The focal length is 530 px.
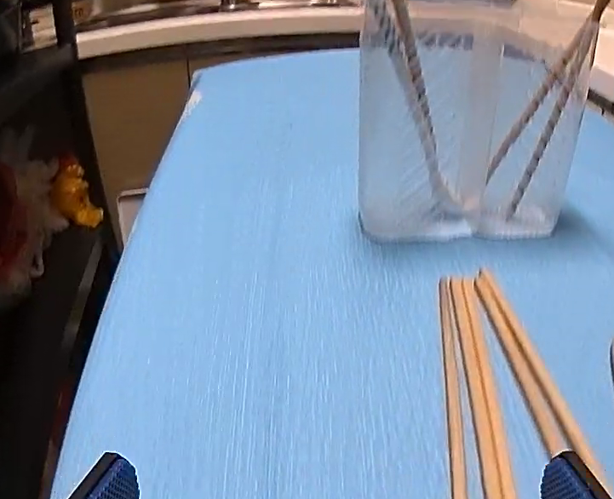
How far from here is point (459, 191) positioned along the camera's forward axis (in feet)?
1.057

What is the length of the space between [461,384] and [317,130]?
0.335 m

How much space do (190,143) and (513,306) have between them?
0.341 m

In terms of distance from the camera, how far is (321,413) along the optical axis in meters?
0.219

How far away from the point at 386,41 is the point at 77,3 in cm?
124.1

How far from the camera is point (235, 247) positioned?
0.334 metres

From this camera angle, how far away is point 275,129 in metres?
0.513

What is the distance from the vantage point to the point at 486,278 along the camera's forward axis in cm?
29.4

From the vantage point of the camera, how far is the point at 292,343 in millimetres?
258

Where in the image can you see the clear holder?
[468,129]

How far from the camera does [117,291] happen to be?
298mm

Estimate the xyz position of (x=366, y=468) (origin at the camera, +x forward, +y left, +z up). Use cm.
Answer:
(19.5, -2.3, -8.7)

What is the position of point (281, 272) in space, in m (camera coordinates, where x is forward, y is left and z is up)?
(0.309, 0.015, -0.013)

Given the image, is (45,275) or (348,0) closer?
(45,275)

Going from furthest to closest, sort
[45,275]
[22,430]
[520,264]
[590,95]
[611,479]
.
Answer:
[45,275], [590,95], [22,430], [520,264], [611,479]

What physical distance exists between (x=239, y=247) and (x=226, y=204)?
6.1cm

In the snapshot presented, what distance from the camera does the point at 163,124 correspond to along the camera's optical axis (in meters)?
0.992

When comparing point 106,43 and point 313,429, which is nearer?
point 313,429
